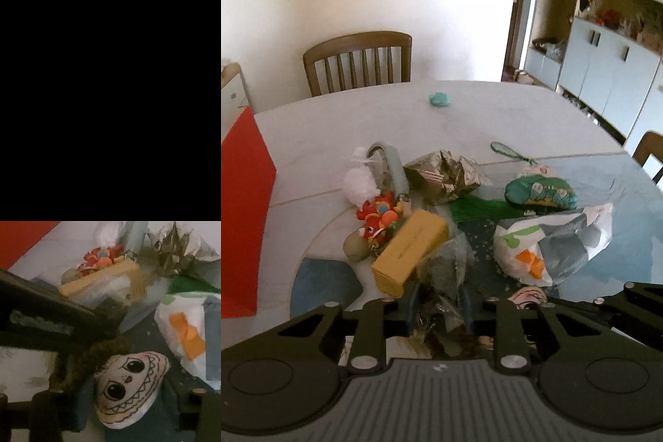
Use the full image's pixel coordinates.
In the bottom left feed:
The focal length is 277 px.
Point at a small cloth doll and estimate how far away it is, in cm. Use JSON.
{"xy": [132, 388], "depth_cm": 12.9}
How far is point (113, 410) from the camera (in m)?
0.12
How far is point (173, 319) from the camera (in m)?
0.17
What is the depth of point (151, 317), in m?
0.24
